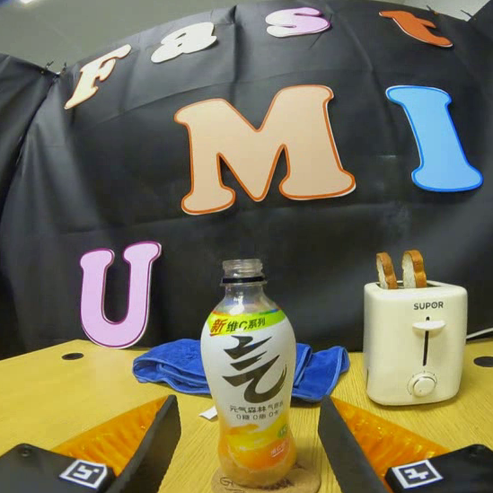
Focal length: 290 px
Query: What's the actual width across the bottle @ (x=248, y=346)?
[A] 17.0 cm [B] 6.1 cm [C] 10.2 cm [D] 28.5 cm
Result: [B] 6.1 cm
Query: Judging from the image, how far is the bottle @ (x=248, y=346) from the white toaster @ (x=416, y=316)?
[A] 6.1 cm [B] 11.9 cm [C] 23.1 cm [D] 45.0 cm
Result: [C] 23.1 cm
Query: How far does the camera sit from the bottle @ (x=248, y=346)?
[A] 61.1 cm [B] 9.2 cm [C] 17.3 cm [D] 32.5 cm
Result: [C] 17.3 cm
Query: Do you think the blue towel or the white toaster is closer to the camera?
[A] the white toaster [B] the blue towel
Result: [A] the white toaster
